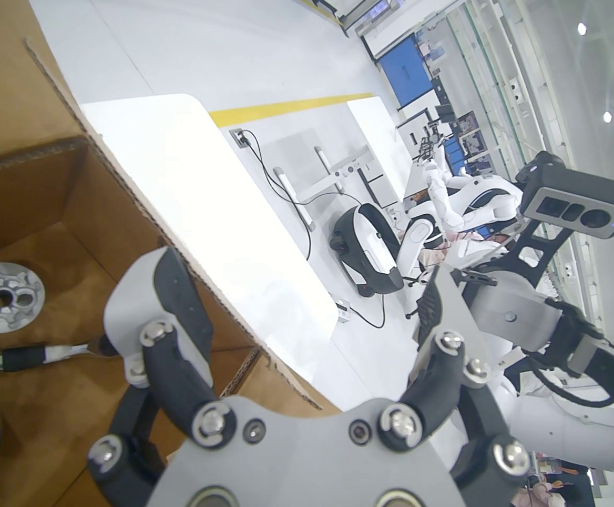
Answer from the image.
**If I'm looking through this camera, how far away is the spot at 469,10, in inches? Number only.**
175.2

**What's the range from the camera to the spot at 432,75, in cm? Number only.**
524.5

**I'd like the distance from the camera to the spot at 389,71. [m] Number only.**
5.389

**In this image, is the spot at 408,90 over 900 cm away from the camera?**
No.

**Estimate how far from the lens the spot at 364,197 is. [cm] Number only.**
276.3

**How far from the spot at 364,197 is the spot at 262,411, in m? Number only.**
2.852

